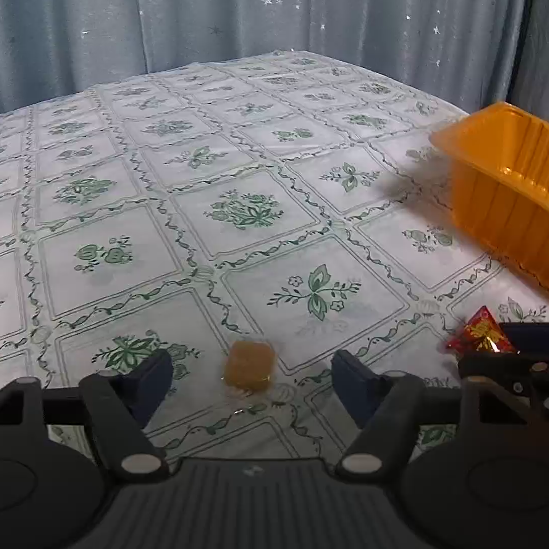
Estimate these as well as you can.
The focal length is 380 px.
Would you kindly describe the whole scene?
A table is covered with a white cloth printed with green leaves and flowers in a grid of squares, and a grey-blue curtain hangs behind it. A small brown square item lies between the fingers of a black gripper, while a shiny red and gold wrapped item and an orange plastic container are off to the right.

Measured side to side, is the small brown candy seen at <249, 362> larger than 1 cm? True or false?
true

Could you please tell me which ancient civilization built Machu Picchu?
Machu Picchu was built by the Inca civilization.

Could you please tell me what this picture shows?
A black gripper is reaching over a table with a patterned cloth, where a few small items and a plastic container are resting.

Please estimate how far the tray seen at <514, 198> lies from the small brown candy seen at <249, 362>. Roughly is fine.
19 cm or so.

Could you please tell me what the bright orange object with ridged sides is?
It is a plastic container, like a tray or basket.

